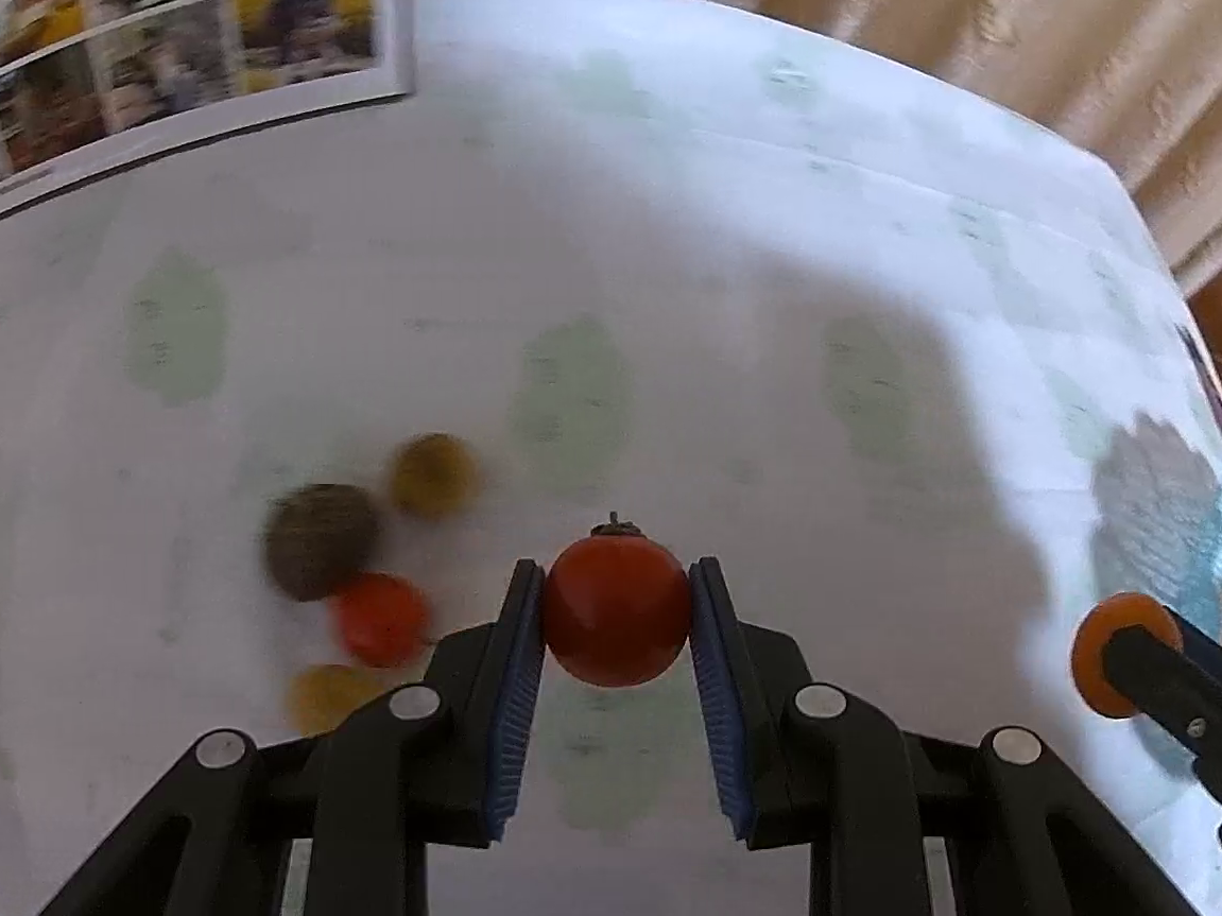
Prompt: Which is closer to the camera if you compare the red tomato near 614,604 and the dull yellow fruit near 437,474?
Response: the red tomato

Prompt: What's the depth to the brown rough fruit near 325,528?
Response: ~158 mm

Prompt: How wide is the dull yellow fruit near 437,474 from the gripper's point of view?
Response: ~27 mm

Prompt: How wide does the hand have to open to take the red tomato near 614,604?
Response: ~27 mm

